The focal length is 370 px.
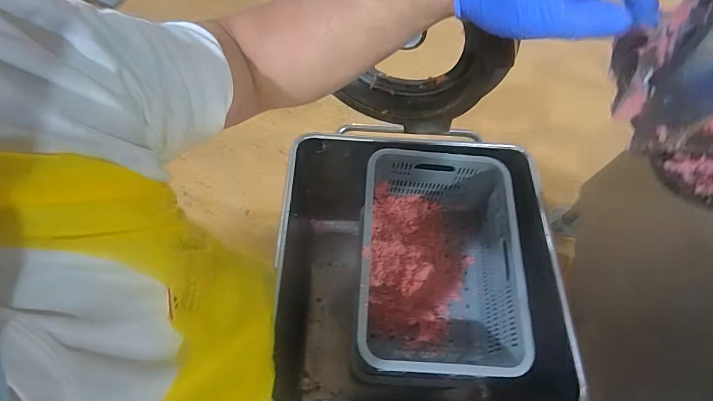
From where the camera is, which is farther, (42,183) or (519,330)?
(519,330)

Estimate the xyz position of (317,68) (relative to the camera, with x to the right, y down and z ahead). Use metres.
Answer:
(-0.036, -0.125, 0.359)

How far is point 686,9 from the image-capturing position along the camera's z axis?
0.273 metres

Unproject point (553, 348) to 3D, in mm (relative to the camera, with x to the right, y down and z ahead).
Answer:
(410, 306, 753)

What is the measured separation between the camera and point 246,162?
1702 millimetres

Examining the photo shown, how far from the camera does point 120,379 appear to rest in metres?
0.209

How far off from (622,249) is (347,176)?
0.898 m

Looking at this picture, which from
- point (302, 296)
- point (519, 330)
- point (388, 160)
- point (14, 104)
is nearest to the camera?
point (14, 104)

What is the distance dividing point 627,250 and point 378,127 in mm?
853

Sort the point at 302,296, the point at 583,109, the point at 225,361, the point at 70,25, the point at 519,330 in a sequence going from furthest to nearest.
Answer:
the point at 583,109 → the point at 302,296 → the point at 519,330 → the point at 225,361 → the point at 70,25

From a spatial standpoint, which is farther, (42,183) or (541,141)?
(541,141)

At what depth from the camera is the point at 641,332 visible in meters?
0.927

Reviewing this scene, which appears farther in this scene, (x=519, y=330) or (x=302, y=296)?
(x=302, y=296)

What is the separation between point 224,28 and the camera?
13.76 inches

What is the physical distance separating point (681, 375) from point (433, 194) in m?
0.692

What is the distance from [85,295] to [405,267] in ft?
2.846

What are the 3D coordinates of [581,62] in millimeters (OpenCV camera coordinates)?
(1114, -683, 1822)

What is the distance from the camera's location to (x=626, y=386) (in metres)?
0.892

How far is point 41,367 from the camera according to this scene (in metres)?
0.168

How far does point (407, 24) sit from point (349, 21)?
4.9 centimetres

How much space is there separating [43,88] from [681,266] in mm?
1180

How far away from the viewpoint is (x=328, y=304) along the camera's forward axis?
1.285 m

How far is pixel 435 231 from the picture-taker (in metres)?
1.099
